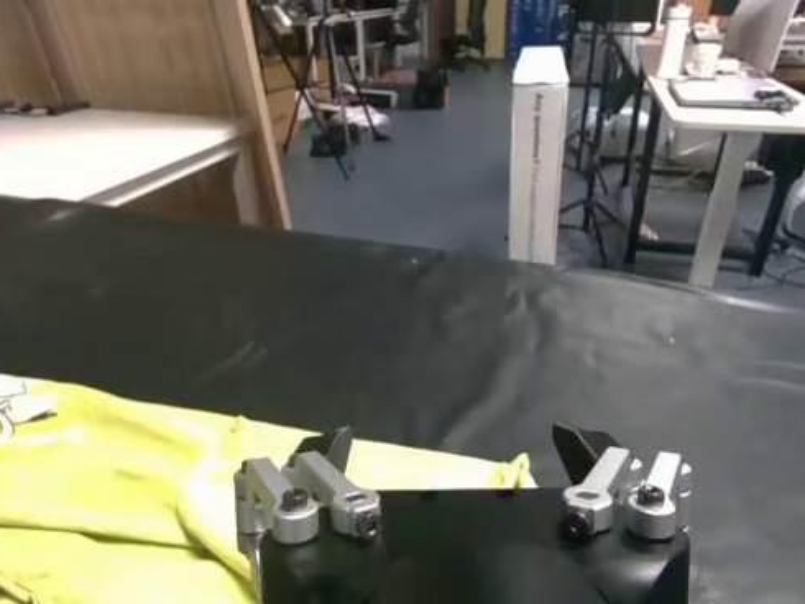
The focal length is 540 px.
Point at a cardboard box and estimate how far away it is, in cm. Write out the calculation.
Position in the image: (541, 74)
Edge pixels: (512, 153), (563, 155)
Apparent size = √((563 − 512)² + (155 − 153)²) = 51 px
Physical size ≈ 11.0 cm
Distance = focal length × physical size ÷ apparent size = 540 × 11.0 ÷ 51 = 116.5 cm
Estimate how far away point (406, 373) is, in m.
0.463
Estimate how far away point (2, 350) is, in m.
0.503
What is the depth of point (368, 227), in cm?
275.3
